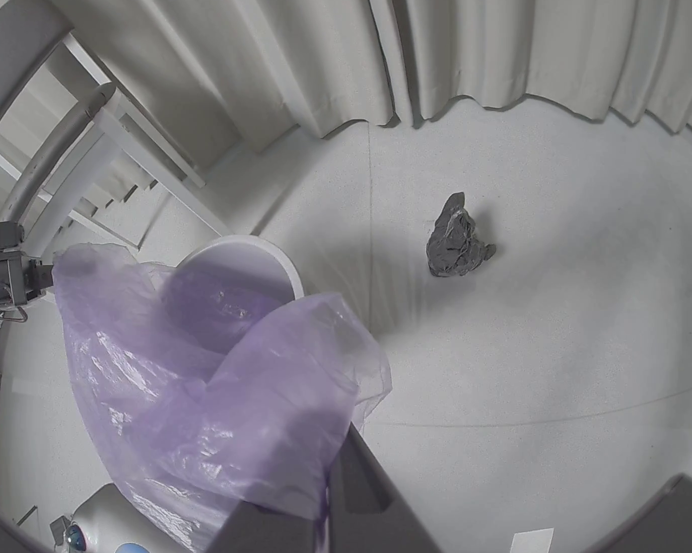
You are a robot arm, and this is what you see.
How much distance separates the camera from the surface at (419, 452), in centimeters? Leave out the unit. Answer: 35.3
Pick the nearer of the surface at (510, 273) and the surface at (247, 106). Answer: surface at (510, 273)
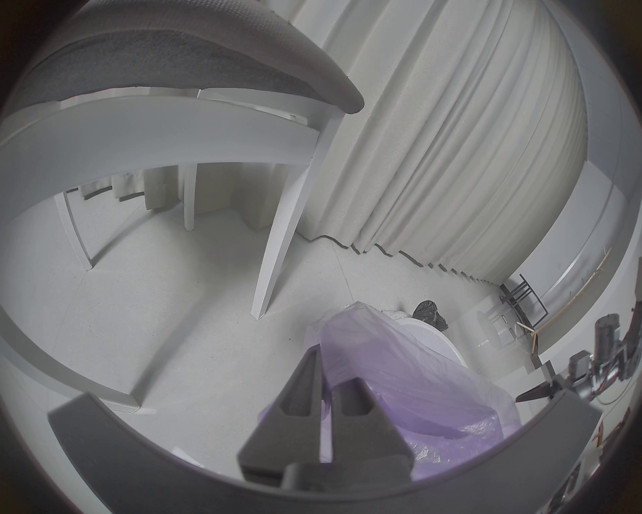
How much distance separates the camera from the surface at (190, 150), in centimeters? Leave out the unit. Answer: 7.4
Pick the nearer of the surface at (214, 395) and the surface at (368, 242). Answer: surface at (214, 395)
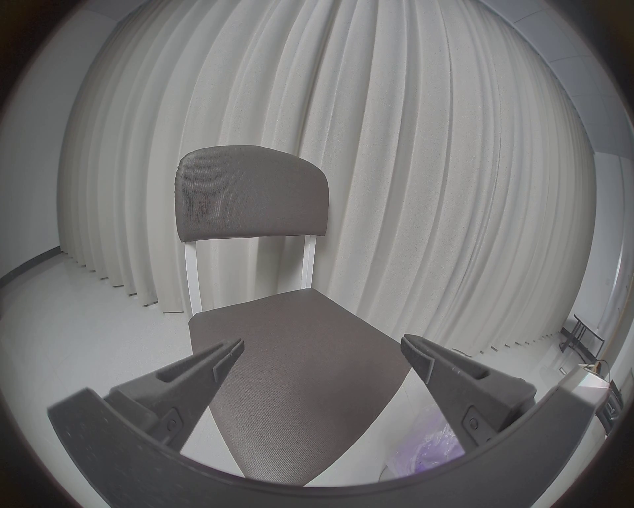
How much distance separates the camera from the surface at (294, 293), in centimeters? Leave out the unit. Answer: 51.7
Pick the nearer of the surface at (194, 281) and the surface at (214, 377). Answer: surface at (214, 377)
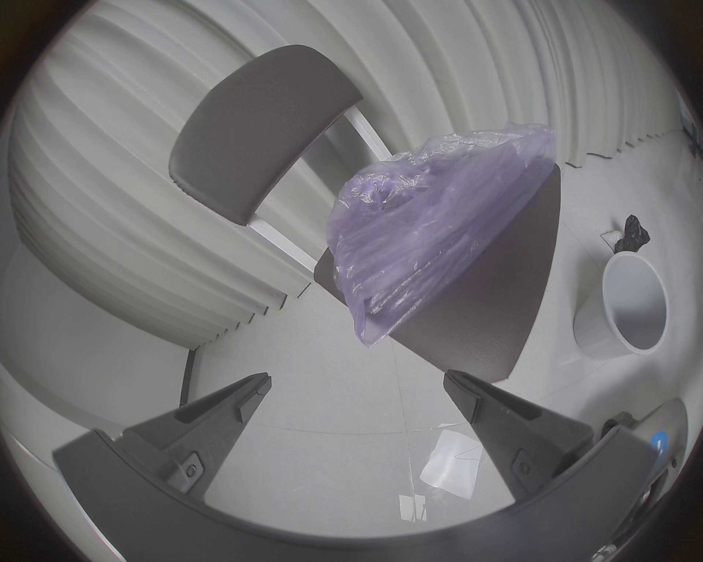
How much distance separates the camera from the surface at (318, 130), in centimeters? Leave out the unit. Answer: 30.8
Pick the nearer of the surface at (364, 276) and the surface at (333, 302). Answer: surface at (364, 276)
